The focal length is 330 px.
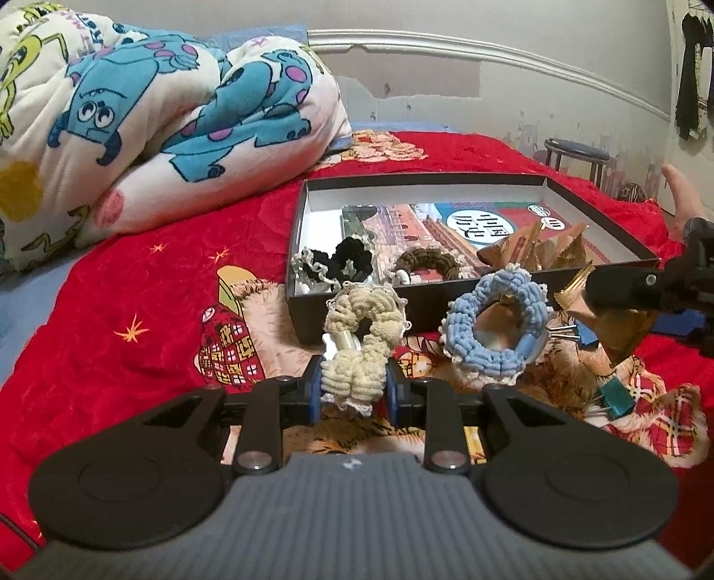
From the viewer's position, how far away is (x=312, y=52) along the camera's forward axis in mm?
485

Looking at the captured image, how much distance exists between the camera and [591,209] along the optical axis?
30.1cm

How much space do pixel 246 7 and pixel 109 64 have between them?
879mm

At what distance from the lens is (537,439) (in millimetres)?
60

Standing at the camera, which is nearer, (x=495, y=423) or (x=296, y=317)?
(x=495, y=423)

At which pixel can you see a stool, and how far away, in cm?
(578,154), 101.0 cm

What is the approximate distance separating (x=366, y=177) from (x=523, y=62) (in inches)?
56.42

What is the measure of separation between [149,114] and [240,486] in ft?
1.515

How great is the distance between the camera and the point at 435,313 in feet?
0.675

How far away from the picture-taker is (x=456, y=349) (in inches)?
6.16

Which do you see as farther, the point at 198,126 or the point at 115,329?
the point at 198,126

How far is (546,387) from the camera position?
0.550 feet

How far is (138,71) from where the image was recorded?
1.030 ft

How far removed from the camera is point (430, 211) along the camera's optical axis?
361 mm

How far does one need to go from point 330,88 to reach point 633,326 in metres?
0.539

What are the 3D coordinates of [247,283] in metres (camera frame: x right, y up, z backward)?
(-0.090, 0.001, -0.274)

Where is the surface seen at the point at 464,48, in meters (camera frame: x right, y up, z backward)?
(0.471, 0.992, -1.083)

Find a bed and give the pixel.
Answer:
(134, 290)

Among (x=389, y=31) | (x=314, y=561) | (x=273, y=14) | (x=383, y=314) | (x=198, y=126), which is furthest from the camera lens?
(x=389, y=31)

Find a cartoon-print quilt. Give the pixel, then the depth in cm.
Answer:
[156, 112], 34.6 cm

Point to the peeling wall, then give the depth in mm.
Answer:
(446, 89), 1175 mm
